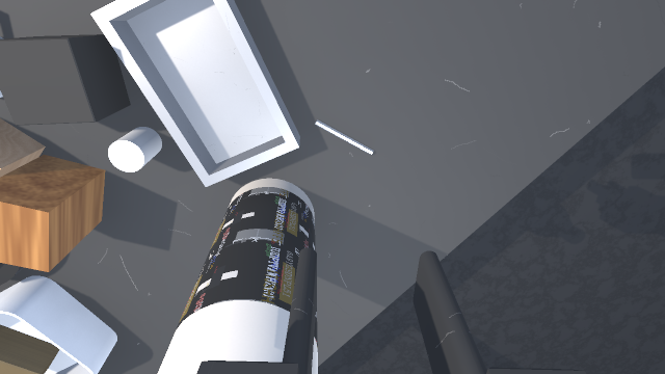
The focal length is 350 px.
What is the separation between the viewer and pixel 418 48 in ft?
0.754

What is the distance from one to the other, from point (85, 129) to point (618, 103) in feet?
1.243

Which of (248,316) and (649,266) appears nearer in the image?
(248,316)

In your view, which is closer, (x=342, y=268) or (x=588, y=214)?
(x=342, y=268)

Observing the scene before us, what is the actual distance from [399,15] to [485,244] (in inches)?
47.21

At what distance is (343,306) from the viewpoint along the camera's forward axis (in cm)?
32.6

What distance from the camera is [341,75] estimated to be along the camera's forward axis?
235mm

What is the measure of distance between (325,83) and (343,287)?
179mm

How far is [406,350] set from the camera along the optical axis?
1.481 meters

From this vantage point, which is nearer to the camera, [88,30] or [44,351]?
[88,30]

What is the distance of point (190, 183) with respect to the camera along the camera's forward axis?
263 mm

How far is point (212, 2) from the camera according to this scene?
20.9 centimetres

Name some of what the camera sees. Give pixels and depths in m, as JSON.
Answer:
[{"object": "tray", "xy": [203, 81], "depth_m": 0.228}, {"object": "cylinder", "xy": [135, 149], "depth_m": 0.218}, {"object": "cube", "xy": [60, 79], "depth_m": 0.185}, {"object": "block", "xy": [48, 211], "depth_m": 0.200}, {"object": "bottle", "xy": [246, 282], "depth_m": 0.161}]

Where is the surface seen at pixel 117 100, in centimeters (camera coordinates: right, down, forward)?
(-13.5, -5.4, 21.9)

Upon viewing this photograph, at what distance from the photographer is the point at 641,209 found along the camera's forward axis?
4.038 feet

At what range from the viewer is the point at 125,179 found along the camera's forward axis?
25.8cm

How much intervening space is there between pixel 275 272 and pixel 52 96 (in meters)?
0.154

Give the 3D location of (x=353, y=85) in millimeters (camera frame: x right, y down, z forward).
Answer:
(14, -69, 238)
